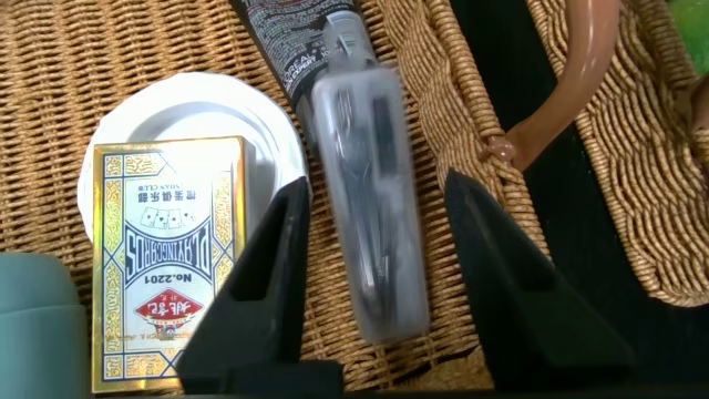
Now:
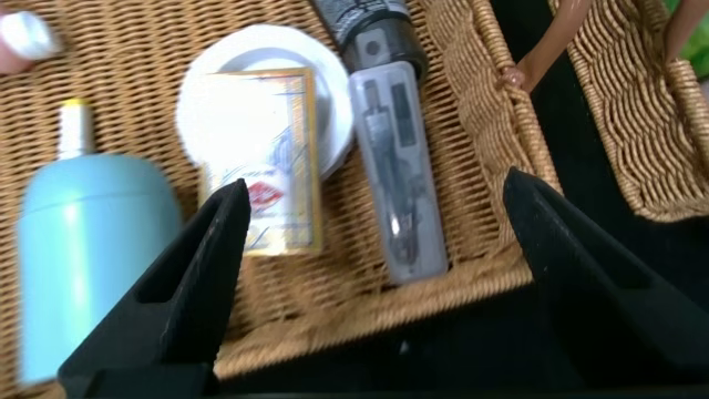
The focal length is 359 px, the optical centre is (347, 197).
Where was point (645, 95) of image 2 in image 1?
[663, 163]
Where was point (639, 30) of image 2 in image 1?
[655, 84]
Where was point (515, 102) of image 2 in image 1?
[505, 182]
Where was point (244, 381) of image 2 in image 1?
out of view
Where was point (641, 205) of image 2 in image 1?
[658, 287]
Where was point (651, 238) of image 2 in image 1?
[670, 325]
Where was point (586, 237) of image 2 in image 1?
on the gripper
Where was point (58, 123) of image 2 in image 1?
out of view
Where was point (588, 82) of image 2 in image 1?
[590, 136]
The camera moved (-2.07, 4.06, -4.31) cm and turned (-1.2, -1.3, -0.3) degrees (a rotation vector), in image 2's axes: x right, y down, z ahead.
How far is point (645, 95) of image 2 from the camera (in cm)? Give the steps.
Same point in image 1: (663, 163)
Lens distortion: small
With the camera's turn undone = (663, 163) rotated by (1.2, 1.3, 0.3) degrees = (679, 156)
Parallax in y = 156 - 95 = 61 px
Pixels from centre = 156 - 197 = -41 px
Depth = (focal length · move down - pixels from centre · move ahead) / parallax = (359 · 4.06 - (-41) · (-4.31)) / 61 = (1457.54 - 176.71) / 61 = 1280.83 / 61 = 21.0 cm
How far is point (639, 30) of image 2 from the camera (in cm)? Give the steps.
Same point in image 1: (655, 84)
Lens distortion: small
With the camera's turn undone = (655, 84) rotated by (1.2, 1.3, 0.3) degrees = (672, 75)
Parallax in y = 75 - 30 = 45 px
Pixels from centre = 75 - 197 = -122 px
Depth = (focal length · move down - pixels from centre · move ahead) / parallax = (359 · 4.06 - (-122) · (-4.31)) / 45 = (1457.54 - 525.82) / 45 = 931.72 / 45 = 20.7 cm
